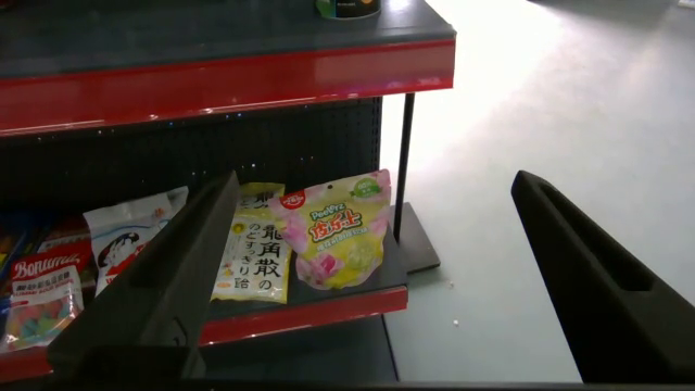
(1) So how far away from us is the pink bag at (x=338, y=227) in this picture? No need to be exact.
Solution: Maybe 54 cm.
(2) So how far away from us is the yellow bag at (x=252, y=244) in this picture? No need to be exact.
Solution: Maybe 64 cm.
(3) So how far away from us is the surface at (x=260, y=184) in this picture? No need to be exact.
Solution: Maybe 76 cm.
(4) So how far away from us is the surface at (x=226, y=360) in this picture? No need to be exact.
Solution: Maybe 87 cm.
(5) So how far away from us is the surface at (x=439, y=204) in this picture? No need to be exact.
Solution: Maybe 131 cm.
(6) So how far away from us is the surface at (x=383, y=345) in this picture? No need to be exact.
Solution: Maybe 91 cm.
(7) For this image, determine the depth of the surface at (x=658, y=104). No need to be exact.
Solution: It's about 170 cm away.
